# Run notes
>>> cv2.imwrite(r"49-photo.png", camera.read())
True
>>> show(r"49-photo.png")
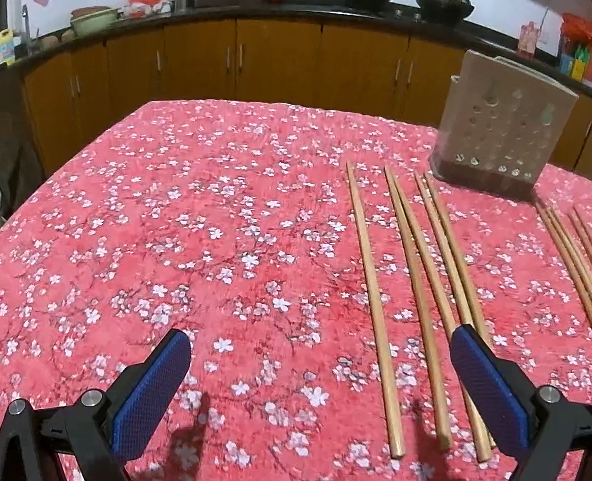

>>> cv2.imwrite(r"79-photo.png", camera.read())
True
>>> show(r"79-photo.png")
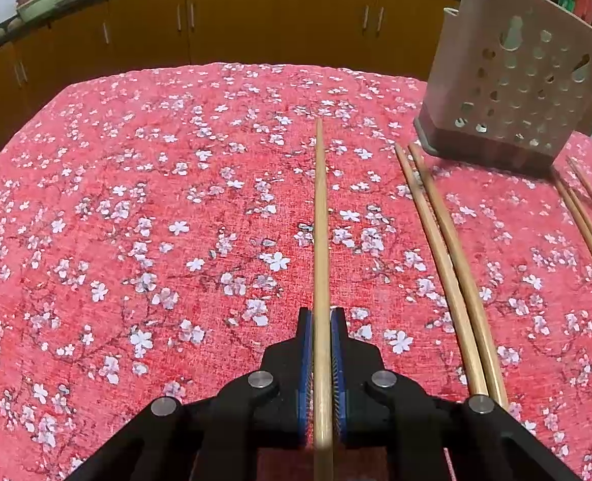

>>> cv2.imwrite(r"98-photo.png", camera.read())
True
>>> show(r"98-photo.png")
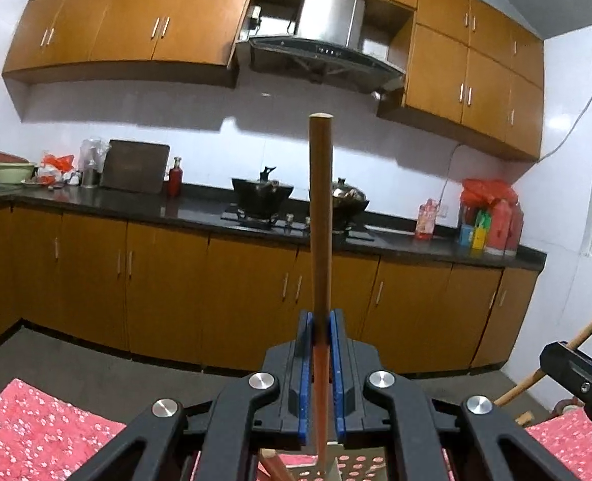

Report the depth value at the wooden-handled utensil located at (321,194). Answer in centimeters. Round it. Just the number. 9
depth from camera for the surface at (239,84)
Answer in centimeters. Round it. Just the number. 171
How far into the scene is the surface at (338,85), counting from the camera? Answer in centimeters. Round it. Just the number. 173
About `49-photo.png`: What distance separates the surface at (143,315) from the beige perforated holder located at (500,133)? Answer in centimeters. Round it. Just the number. 35
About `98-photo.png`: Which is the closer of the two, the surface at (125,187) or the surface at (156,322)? surface at (156,322)
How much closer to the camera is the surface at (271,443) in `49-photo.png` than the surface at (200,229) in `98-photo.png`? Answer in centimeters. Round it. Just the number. 115
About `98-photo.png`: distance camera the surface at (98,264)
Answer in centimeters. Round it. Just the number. 125
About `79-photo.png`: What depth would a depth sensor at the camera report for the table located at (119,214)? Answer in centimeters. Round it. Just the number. 17
